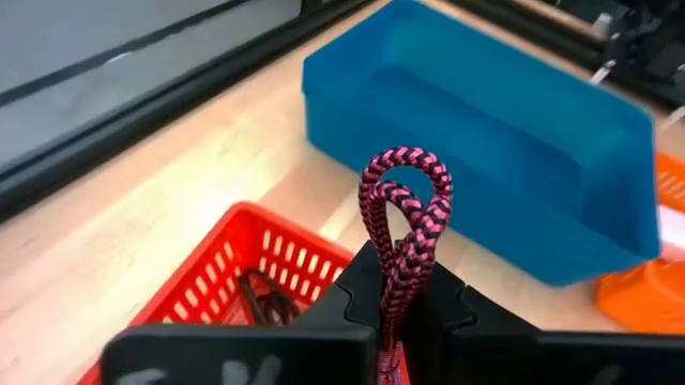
What's the length of the vector from point (643, 114) to point (213, 171)?
a. 72.4 cm
b. 35.8 cm
b.

What's the length of the vector from point (232, 131) to point (411, 110)?
a. 4.4 cm
b. 33.2 cm
c. 8.7 cm
d. 17.0 cm
d.

What's the length of the vector from point (95, 39) to point (648, 163)?
a. 187.8 cm
b. 287.3 cm
c. 439.5 cm
d. 122.7 cm
a.

Depth estimate for point (232, 131), please.
a. 54.6 cm
b. 27.4 cm
b.

Is point (95, 39) farther from the camera than point (411, 74), or is it the other way around?
a. point (95, 39)
b. point (411, 74)
a.

How far into the scene is point (411, 110), counting from the camera?
a. 33.8 cm
b. 20.2 cm
a.

Point (643, 114) is further than point (213, 171) by how much?
a. 10.4 cm
b. 4.9 cm
c. 22.1 cm
b.

What is the depth value of point (648, 163)?
a. 25.9 cm
b. 13.6 cm
a.

